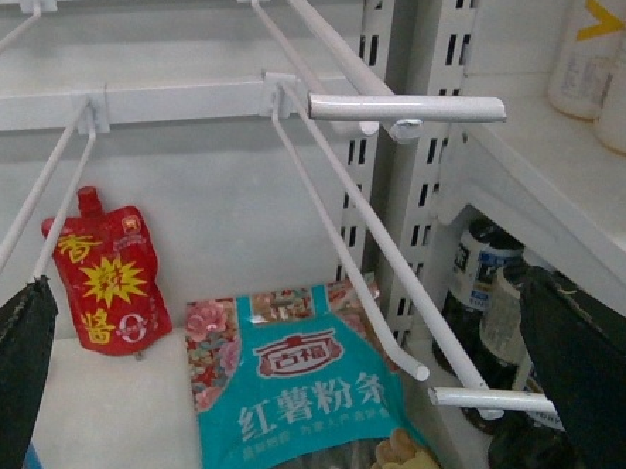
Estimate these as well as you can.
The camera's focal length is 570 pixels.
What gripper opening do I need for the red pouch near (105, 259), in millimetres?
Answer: 89 mm
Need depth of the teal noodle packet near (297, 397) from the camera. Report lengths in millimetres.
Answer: 464 mm
